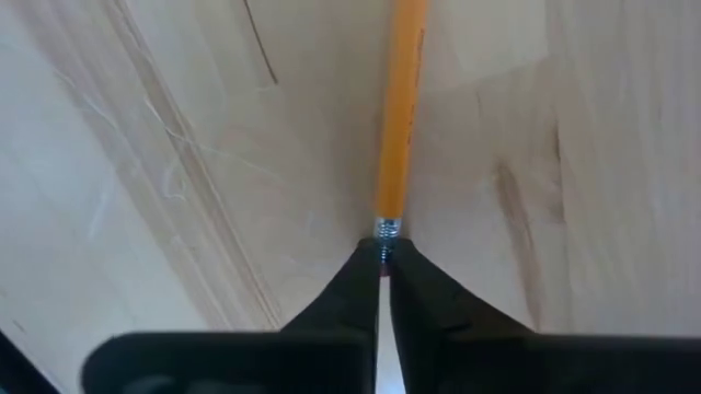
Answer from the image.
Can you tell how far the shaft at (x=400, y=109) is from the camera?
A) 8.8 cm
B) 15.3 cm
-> A
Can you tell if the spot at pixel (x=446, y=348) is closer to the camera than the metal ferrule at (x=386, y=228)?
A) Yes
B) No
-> A
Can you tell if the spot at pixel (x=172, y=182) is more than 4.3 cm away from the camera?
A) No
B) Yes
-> B
